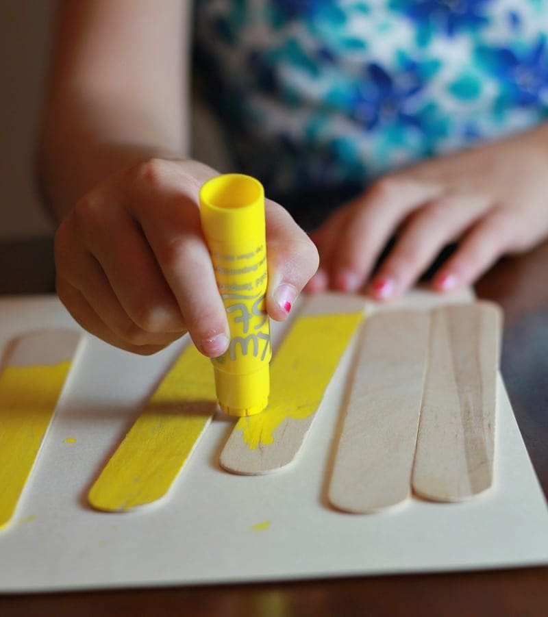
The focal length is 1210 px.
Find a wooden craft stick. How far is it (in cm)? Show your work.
Position in the image: (382, 414)
Opposite edges: (360, 513), (403, 310)
Size in the image = sqrt((403 - 360)^2 + (513 - 310)^2) = 208 px
Physical size ≈ 5.5 cm
Depth = focal length * physical size / size in the image = 1210 * 5.5 / 208 = 32.0 cm
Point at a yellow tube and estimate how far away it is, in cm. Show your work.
Position in the image: (239, 287)
Opposite edges: (231, 174), (247, 414)
Size in the image = sqrt((247 - 231)^2 + (414 - 174)^2) = 241 px
Physical size ≈ 5.9 cm
Depth = focal length * physical size / size in the image = 1210 * 5.9 / 241 = 29.6 cm
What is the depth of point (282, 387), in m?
0.340
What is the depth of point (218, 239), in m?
0.289
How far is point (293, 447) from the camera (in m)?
0.312
